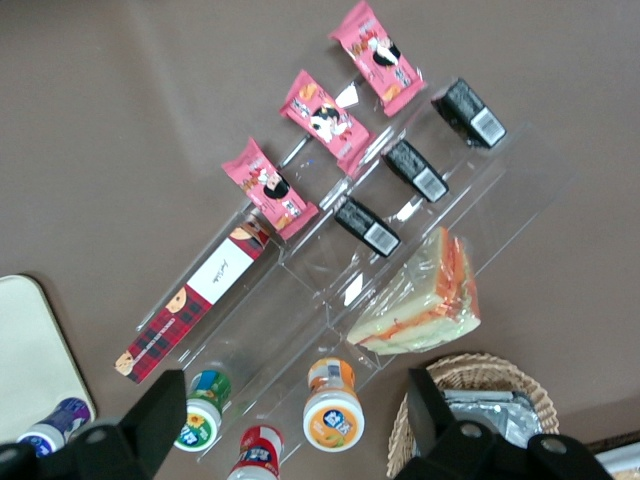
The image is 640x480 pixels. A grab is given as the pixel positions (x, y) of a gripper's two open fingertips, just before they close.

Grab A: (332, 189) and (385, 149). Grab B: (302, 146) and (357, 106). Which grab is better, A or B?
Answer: B

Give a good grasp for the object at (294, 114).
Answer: [[310, 145], [345, 103]]

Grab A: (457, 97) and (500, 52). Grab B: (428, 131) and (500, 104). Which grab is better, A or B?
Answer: B

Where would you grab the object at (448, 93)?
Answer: [[452, 75], [485, 154]]

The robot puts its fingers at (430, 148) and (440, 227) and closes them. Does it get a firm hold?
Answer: No

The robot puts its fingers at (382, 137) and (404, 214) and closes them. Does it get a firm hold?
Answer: No

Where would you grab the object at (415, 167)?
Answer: [[393, 187], [428, 154]]

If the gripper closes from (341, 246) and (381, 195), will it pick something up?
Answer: Yes

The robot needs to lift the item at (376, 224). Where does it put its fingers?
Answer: [[349, 242], [379, 205]]

